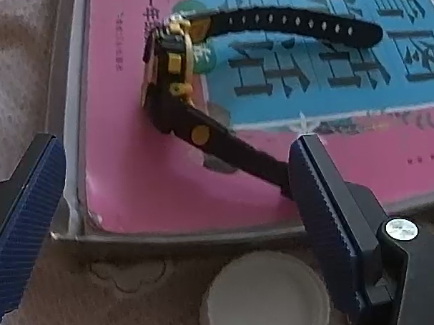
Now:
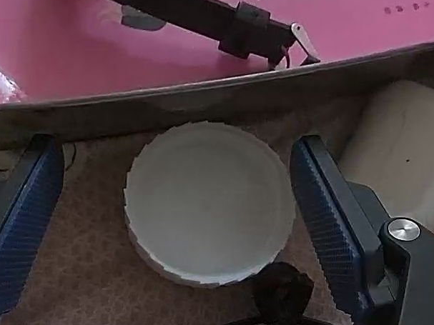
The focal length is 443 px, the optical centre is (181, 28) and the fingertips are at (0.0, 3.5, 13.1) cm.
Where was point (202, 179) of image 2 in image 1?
[262, 293]
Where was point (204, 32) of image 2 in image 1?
[269, 179]
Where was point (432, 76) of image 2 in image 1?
out of view
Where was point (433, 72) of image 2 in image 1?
out of view
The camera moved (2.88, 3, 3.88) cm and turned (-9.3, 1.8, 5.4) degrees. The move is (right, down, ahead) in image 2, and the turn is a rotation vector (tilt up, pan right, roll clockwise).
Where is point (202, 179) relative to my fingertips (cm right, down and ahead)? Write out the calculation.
Same point in image 1: (262, 293)
Lens distortion: too large to triangulate
Estimated depth ≈ 12.2 cm
Right of the camera = (x − centre x) × depth ÷ focal length = (202 − 181) × 12.2 ÷ 443 = 0.6 cm
Down from the camera = (y − centre y) × depth ÷ focal length = (179 − 28) × 12.2 ÷ 443 = 4.2 cm
Offset = (right, down, depth) − fingertips = (0.6, 4.2, 12.2) − (0.0, 3.5, 13.1) = (0.6, 0.7, -0.9) cm
Between the fingers? yes
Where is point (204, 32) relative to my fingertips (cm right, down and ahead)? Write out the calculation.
Same point in image 1: (269, 179)
Lens distortion: too large to triangulate
Estimated depth ≈ 14.1 cm
Right of the camera = (x − centre x) × depth ÷ focal length = (204 − 181) × 14.1 ÷ 443 = 0.7 cm
Down from the camera = (y − centre y) × depth ÷ focal length = (32 − 28) × 14.1 ÷ 443 = 0.1 cm
Offset = (right, down, depth) − fingertips = (0.7, 0.1, 14.1) − (0.0, 3.5, 13.1) = (0.7, -3.4, 1.0) cm
Between the fingers? no
